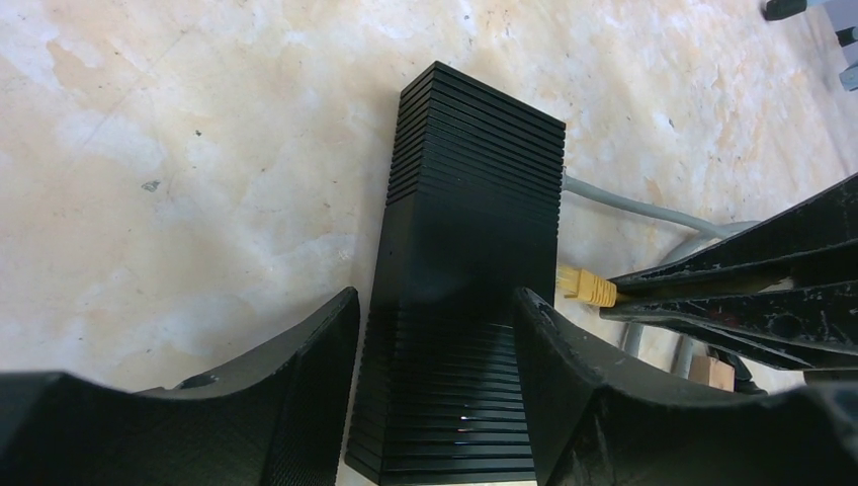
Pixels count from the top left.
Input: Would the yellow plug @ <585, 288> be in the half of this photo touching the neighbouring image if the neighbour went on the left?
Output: no
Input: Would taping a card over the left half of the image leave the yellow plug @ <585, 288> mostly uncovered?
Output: yes
